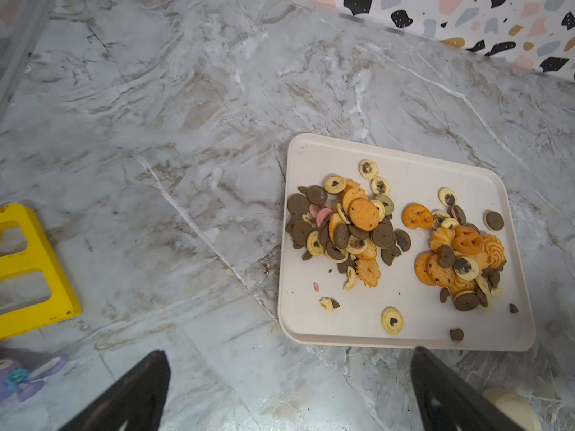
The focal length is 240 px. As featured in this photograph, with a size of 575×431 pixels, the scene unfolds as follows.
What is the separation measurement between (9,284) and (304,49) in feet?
1.601

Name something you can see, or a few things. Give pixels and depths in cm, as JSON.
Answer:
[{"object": "tray", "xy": [415, 328], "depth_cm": 31.5}, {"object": "cookies", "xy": [357, 227], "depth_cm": 31.7}]

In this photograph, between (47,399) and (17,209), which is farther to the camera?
(17,209)

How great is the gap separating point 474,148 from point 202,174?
0.473m

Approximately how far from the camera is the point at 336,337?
0.290 m

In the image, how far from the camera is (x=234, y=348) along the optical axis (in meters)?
0.268

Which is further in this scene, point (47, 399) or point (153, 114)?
point (153, 114)

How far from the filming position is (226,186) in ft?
1.058

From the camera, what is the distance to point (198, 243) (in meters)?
0.294

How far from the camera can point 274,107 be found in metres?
0.376

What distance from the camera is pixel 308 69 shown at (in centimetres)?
41.4

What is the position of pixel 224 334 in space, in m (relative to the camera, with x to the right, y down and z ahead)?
(-0.072, 0.127, 0.270)

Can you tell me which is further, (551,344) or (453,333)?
(551,344)

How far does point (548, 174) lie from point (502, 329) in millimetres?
320

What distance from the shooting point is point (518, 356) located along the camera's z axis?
336 mm

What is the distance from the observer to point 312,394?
27.0cm

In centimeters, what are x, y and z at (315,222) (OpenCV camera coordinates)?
(3.7, 0.9, 32.5)

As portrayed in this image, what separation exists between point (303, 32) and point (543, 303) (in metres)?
0.575
